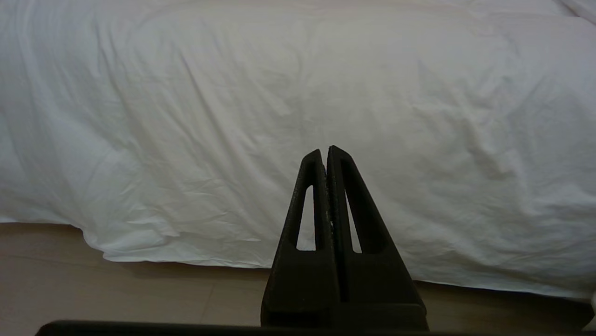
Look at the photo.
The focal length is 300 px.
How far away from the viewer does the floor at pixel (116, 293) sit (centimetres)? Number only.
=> 75.5
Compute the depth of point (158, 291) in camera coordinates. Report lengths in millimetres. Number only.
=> 761
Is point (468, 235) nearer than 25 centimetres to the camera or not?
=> no
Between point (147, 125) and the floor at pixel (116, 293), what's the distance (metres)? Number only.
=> 0.505
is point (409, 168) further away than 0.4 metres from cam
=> yes
